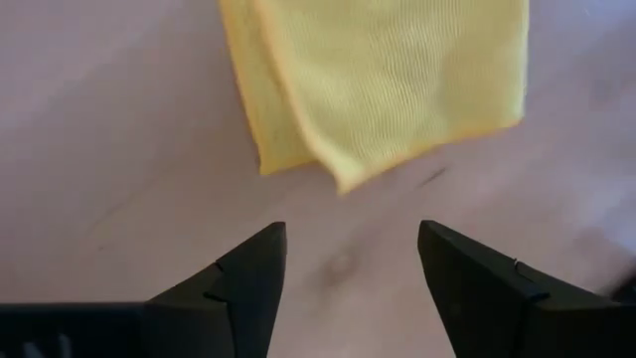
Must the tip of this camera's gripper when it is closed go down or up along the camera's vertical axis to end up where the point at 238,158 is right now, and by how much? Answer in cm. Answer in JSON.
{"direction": "up", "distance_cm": 3.1}

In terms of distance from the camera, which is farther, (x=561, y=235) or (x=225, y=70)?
(x=561, y=235)

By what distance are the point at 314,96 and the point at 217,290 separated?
11.5cm

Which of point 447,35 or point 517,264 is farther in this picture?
point 447,35

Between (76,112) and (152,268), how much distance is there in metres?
0.08

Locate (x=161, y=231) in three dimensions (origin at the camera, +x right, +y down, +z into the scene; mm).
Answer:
(-78, 24, 157)

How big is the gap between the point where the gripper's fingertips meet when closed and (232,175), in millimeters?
75

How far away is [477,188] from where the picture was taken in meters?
0.21

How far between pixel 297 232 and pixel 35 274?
124 mm

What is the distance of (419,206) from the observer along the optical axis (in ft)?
0.65

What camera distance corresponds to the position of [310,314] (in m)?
0.20

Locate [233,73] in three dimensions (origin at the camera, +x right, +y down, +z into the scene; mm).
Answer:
(-39, -48, 142)

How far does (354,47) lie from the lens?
15.4 cm

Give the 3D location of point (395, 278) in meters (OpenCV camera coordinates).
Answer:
(0.049, 0.064, 0.213)

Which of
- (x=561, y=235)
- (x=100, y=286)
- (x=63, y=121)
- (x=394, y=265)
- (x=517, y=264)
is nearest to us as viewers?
(x=517, y=264)

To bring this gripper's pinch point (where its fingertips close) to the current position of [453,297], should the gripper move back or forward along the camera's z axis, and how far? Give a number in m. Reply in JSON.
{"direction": "back", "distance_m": 0.027}

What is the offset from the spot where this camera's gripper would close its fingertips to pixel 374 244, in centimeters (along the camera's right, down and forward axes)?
(2.3, 1.9, 8.8)

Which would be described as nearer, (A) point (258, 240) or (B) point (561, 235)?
(A) point (258, 240)

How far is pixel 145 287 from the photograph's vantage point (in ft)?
0.54

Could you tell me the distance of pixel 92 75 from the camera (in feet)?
0.42

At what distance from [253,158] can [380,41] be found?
84mm

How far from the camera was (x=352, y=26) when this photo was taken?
0.15m

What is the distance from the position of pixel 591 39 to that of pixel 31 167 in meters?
0.30

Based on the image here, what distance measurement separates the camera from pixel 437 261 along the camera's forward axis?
0.09 meters

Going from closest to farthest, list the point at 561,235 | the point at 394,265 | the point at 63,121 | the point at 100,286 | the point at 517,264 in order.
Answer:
the point at 517,264 < the point at 63,121 < the point at 100,286 < the point at 394,265 < the point at 561,235

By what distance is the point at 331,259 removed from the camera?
0.19 m

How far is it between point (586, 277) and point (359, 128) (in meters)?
0.27
